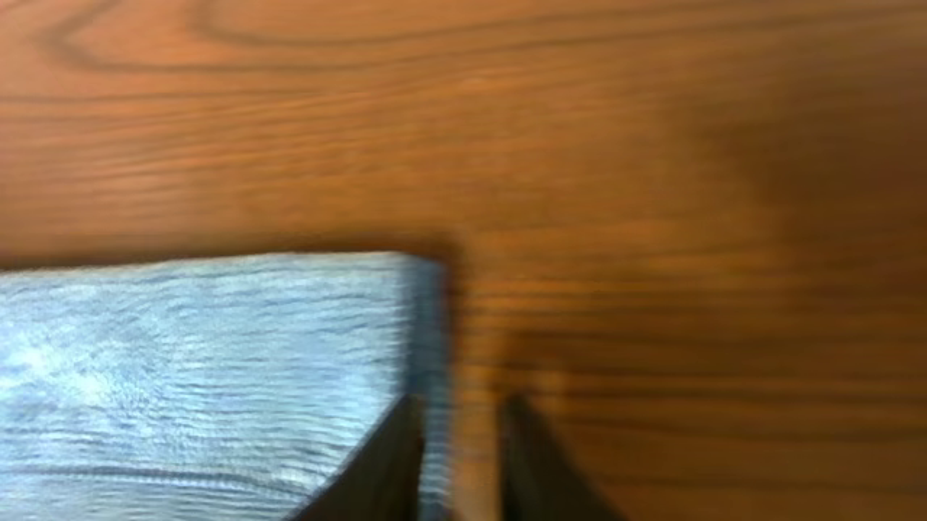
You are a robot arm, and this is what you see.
How far to the side of the end effector does the blue cloth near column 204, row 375 lie? No need to be exact.
=> 7 cm to the left, roughly.
Tell me how far into the scene the blue cloth sits, measured from the camera. No need to be exact.
=> The depth is 14 cm.
